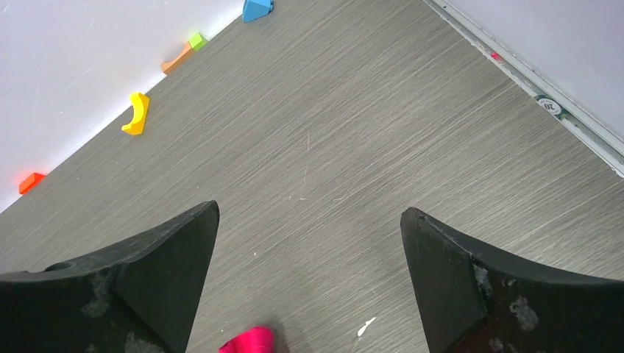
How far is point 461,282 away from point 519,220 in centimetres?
27.4

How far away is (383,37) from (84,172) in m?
0.608

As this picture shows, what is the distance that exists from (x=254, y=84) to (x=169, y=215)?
249 mm

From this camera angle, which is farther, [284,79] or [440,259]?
[284,79]

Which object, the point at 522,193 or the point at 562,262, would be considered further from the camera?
the point at 522,193

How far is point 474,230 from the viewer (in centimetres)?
32.4

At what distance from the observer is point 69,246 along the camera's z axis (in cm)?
57.1

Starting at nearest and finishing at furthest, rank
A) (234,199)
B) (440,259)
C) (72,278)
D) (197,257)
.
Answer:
(72,278), (440,259), (197,257), (234,199)

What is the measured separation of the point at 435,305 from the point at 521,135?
0.301 meters

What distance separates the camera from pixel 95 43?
54.2 cm

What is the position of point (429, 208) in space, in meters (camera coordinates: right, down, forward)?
(0.127, 0.034, 0.348)

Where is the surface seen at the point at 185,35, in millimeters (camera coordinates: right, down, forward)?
(-244, -269, 598)

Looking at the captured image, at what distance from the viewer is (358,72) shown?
44.0 centimetres

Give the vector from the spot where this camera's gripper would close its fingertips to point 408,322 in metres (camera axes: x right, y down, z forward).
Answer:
(0.099, 0.131, 0.172)

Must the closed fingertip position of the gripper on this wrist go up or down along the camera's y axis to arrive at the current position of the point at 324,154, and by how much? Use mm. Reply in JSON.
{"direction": "up", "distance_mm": 47}

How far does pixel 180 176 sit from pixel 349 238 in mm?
303

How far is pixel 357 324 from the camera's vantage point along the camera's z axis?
0.340 meters

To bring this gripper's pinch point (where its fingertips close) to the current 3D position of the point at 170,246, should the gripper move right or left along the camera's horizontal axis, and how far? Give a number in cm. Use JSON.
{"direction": "left", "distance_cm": 4.4}

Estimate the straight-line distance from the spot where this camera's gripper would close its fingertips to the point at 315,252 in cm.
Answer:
24.5

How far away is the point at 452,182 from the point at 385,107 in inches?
5.03

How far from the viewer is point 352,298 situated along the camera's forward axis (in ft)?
1.151

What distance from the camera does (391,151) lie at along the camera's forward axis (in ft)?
1.264

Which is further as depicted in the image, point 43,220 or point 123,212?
point 43,220

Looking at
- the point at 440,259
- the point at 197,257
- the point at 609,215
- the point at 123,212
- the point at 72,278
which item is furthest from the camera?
the point at 123,212

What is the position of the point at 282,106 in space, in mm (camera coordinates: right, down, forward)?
(-47, -107, 476)

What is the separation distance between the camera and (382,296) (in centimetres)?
33.9

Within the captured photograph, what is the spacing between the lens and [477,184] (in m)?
0.336
